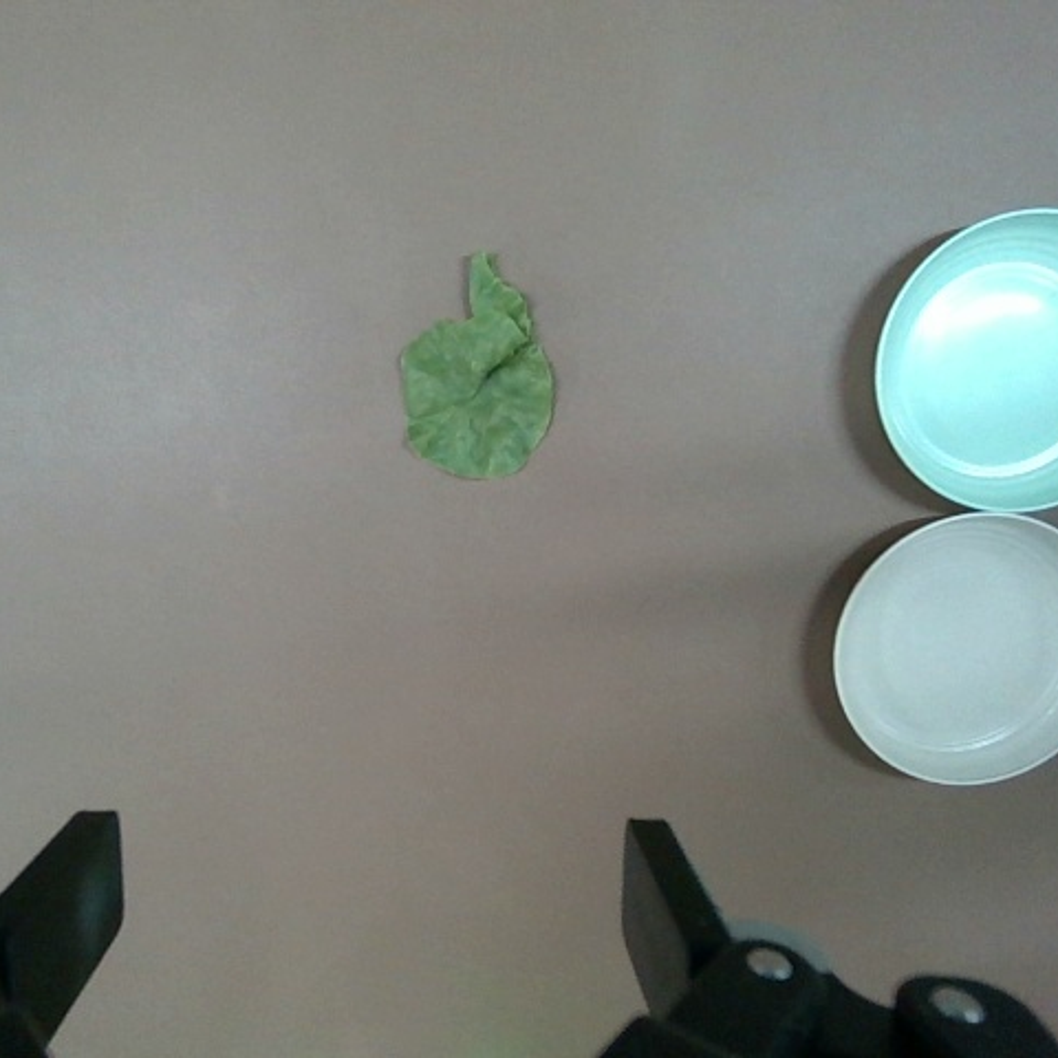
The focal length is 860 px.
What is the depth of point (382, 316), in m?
0.587
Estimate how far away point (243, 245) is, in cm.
58.0
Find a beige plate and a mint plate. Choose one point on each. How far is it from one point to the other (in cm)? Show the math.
Beige plate: at (979, 649), depth ≈ 60.9 cm
Mint plate: at (1006, 360), depth ≈ 57.9 cm
Difference in the image plane ≈ 20.1 cm
Depth difference = 60.9 − 57.9 = 3.0 cm
Distance = √(difference in the image plane² + depth difference²) = √(20.1² + 3.0²) = 20.3 cm
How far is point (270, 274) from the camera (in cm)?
58.3
